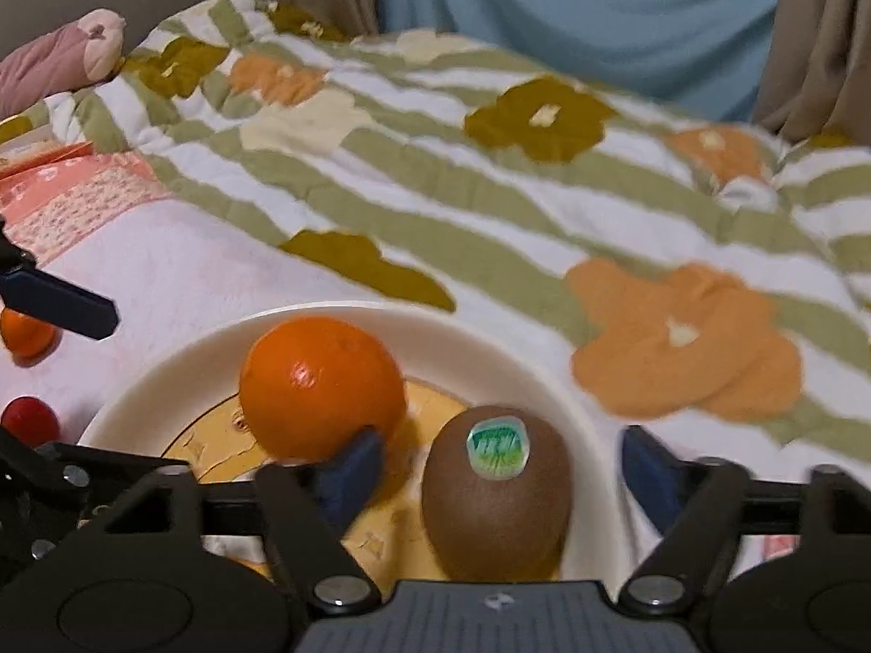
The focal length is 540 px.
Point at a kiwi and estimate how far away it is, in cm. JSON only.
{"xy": [497, 506], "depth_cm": 15.0}
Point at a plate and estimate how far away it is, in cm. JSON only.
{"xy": [154, 370], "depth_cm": 18.5}
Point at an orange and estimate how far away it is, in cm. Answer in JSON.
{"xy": [322, 388], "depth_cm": 16.6}
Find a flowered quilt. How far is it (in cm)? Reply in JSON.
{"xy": [562, 213], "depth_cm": 68.6}
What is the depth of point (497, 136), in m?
0.824
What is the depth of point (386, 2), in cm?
142.7
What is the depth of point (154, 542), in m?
0.058
